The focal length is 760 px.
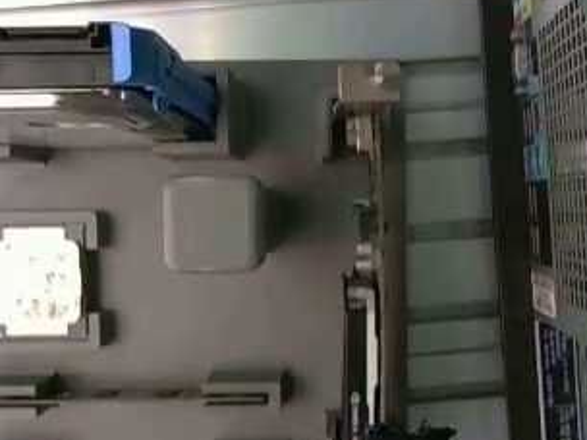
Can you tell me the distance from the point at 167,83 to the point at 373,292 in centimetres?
11.1

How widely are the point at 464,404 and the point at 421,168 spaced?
11.8 cm

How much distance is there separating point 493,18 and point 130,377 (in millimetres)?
241

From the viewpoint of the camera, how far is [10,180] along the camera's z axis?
37.6 centimetres

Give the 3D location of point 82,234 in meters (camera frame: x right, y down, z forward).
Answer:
(-0.097, 0.007, 0.361)

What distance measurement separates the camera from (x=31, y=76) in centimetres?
22.3

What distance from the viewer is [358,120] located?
0.29 meters

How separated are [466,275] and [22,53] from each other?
0.23 meters

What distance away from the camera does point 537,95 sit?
31.3 centimetres

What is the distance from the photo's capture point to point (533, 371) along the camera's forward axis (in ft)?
1.14

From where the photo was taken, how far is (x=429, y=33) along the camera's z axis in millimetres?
365

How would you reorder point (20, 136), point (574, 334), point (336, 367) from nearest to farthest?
point (574, 334) < point (20, 136) < point (336, 367)

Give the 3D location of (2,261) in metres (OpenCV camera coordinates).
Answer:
(-0.132, 0.019, 0.362)

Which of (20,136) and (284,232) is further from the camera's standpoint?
(284,232)

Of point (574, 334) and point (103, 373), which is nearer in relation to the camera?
point (574, 334)

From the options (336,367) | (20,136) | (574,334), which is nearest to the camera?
(574,334)

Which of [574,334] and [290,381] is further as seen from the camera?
[290,381]

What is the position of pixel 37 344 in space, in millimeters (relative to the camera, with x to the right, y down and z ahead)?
(-117, 58, 363)

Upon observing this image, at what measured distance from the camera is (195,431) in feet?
1.22

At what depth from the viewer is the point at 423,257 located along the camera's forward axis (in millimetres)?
368

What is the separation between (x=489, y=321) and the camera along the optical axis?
0.37m

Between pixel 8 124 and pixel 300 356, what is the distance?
0.17 metres

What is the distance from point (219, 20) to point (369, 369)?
187 mm
